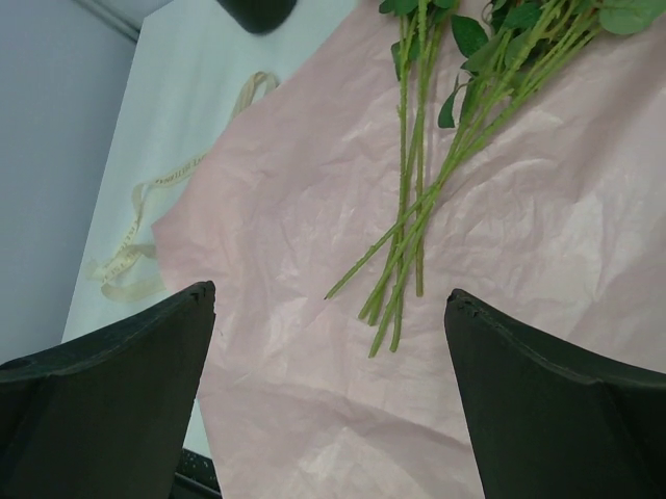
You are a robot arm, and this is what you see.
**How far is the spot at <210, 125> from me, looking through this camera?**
Roughly 567mm

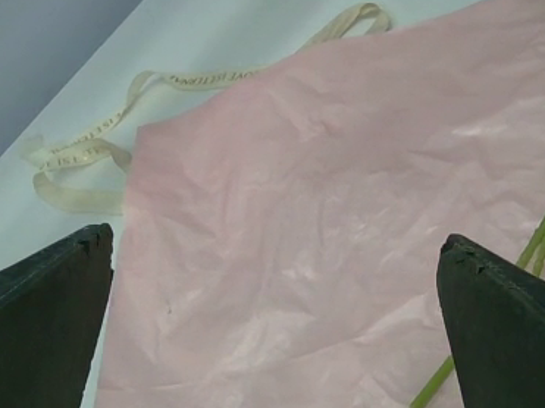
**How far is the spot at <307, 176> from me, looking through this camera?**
Roughly 433mm

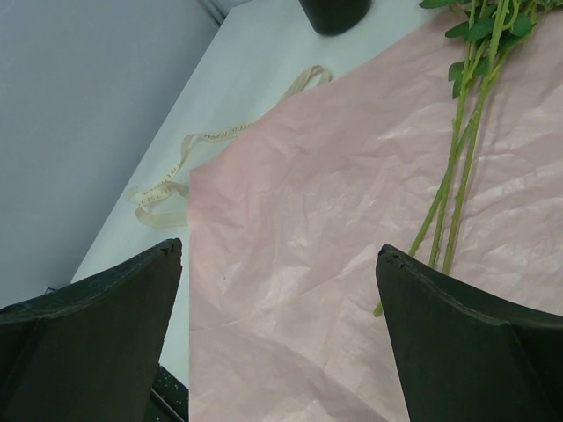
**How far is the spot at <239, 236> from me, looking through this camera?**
Roughly 427mm

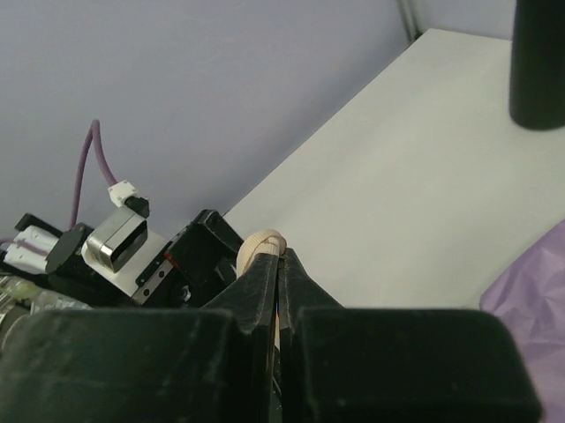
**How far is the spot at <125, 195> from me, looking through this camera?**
Roughly 290mm

